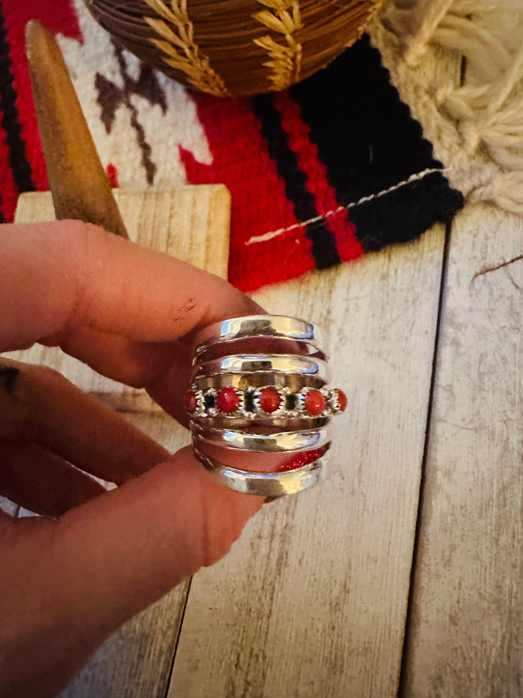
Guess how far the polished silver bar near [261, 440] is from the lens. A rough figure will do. 113mm
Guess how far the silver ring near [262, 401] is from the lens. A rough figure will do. 115mm
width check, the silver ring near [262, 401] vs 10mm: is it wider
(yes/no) Yes
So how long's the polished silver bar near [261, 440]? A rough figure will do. 20mm
